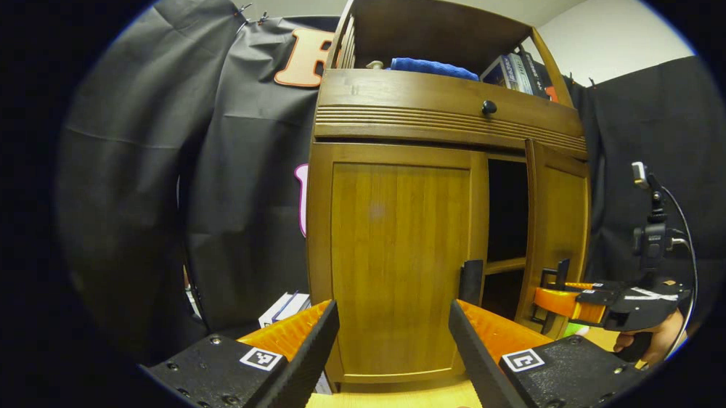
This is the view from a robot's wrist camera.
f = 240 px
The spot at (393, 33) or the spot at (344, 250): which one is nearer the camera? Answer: spot at (344, 250)
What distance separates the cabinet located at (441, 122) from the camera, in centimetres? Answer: 32.1
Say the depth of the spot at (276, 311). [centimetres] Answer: 37.6
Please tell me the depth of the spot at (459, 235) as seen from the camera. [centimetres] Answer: 32.0
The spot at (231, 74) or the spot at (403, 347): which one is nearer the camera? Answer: spot at (403, 347)
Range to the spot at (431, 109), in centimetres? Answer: 32.3
